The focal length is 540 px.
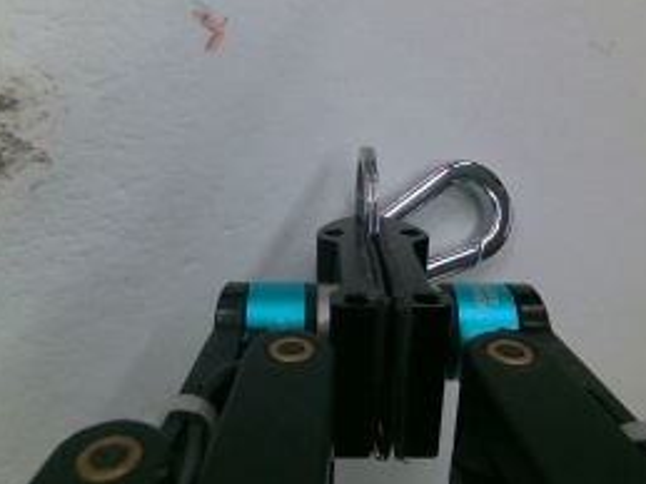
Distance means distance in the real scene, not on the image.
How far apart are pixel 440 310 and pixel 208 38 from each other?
3.49 inches

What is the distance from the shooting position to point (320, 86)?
0.430ft

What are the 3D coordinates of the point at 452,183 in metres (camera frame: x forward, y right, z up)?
(0.130, 0.031, 0.014)

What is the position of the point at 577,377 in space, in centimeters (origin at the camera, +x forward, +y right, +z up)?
(7.0, 3.3, -1.7)

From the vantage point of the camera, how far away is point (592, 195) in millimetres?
139

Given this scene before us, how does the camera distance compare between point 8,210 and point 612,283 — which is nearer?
point 8,210

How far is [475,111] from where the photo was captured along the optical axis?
0.451 ft

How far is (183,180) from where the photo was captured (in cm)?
12.1

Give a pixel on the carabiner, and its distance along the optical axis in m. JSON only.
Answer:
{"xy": [447, 220], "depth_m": 0.131}

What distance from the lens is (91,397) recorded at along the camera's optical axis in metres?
0.110

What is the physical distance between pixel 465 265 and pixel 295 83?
0.059 meters

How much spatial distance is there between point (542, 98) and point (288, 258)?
0.261 feet

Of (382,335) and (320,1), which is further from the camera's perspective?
(320,1)

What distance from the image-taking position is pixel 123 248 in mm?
116

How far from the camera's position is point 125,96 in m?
0.122

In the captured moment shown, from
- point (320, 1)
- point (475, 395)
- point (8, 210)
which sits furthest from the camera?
point (320, 1)

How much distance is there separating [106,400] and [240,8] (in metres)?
0.095

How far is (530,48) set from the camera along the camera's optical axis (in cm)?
14.4
